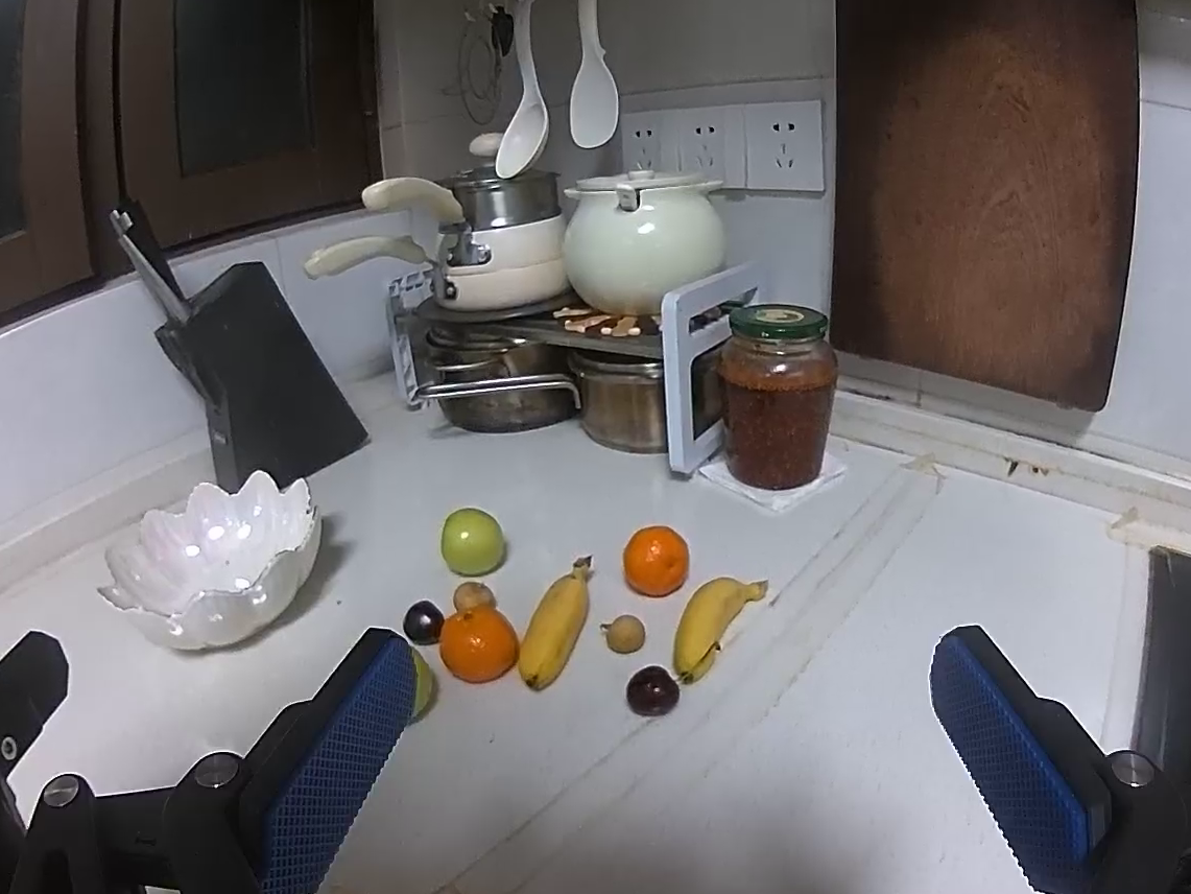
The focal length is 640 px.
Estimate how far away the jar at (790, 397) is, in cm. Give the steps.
Real span ≈ 9.2 cm
Endpoints: (722, 397), (833, 397)
Span in pixels = 833 - 722 = 111 px
Distance from the camera = focal length × real span / span in pixels = 640 × 9.2 / 111 = 53.0 cm
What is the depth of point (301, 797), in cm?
6.5
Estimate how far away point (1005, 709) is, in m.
0.079
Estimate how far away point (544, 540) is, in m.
0.498
